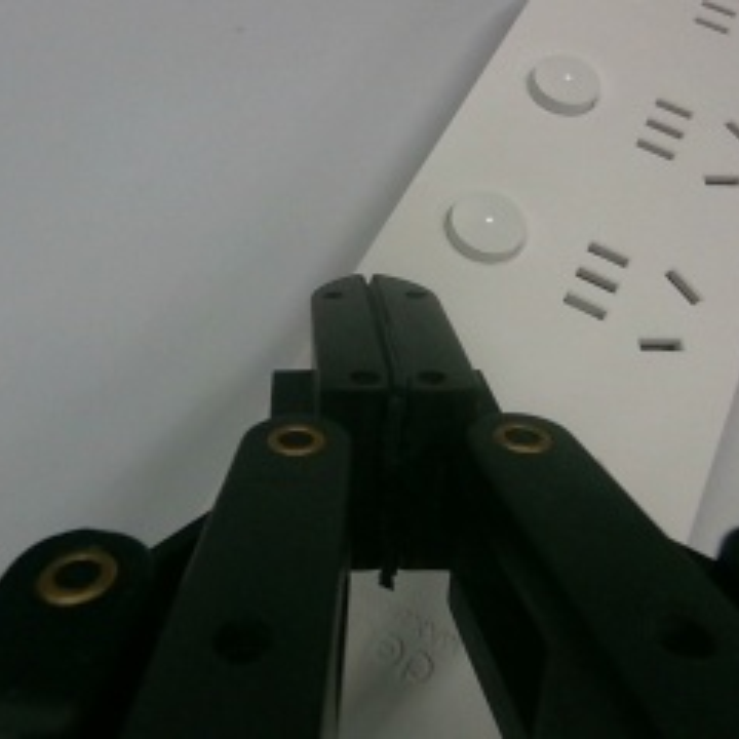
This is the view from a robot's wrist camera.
The round button located at (565,81) sits 14 cm from the camera.
